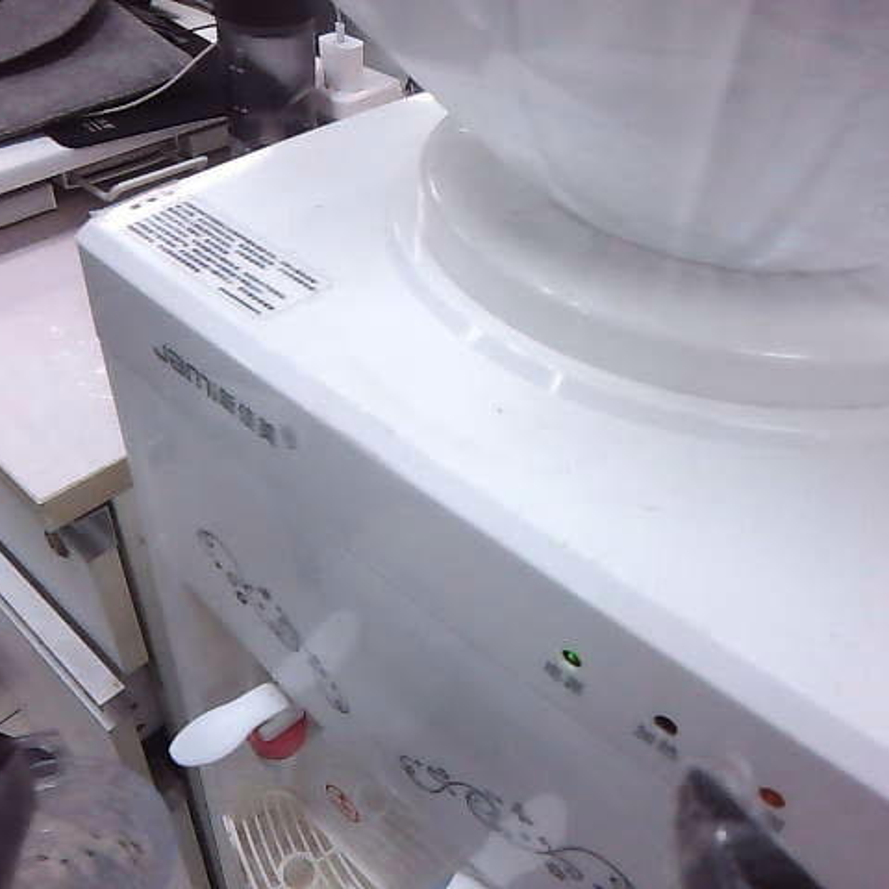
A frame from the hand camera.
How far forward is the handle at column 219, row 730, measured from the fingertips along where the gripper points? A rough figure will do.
approx. 6 in
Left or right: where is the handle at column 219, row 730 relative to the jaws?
left
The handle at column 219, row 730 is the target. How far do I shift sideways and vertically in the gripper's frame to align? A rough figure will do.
left: 3 in and down: 7 in
